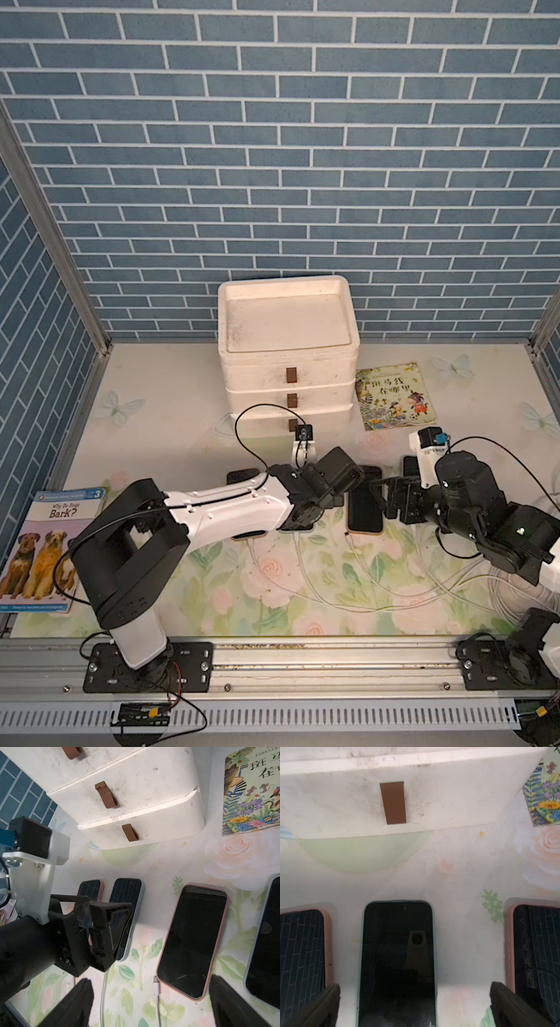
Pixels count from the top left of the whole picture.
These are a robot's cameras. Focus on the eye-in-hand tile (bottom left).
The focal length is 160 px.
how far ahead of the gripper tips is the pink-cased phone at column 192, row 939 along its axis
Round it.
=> Roughly 12 cm
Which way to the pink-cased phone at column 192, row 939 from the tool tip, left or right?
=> Right
